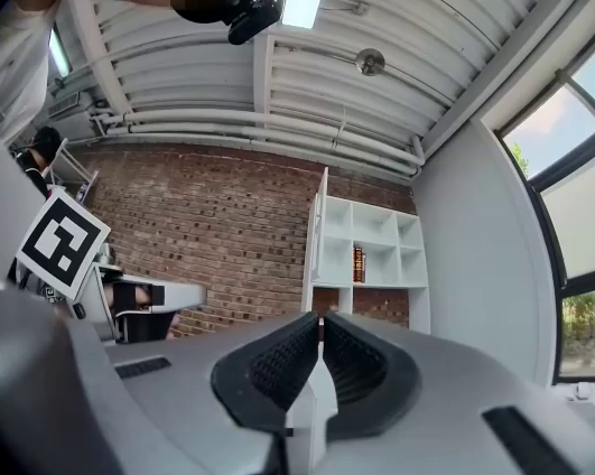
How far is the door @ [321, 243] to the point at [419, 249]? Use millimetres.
~1015 millimetres
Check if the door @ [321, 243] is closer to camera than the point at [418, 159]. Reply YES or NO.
YES
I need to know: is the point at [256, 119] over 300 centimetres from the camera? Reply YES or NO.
NO
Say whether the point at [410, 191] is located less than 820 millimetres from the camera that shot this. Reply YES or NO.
NO
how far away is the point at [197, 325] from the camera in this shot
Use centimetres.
~116.4 centimetres
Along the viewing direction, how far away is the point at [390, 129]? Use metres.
~1.543 metres
